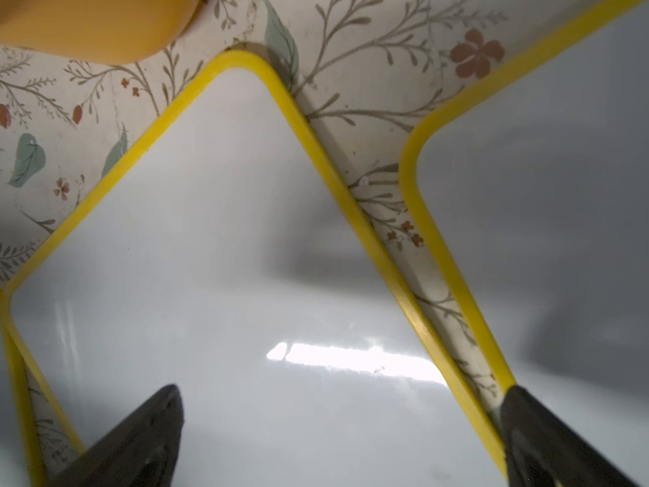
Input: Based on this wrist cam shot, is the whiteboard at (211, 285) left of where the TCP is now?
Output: yes
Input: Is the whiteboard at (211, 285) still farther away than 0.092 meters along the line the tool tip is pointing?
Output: no
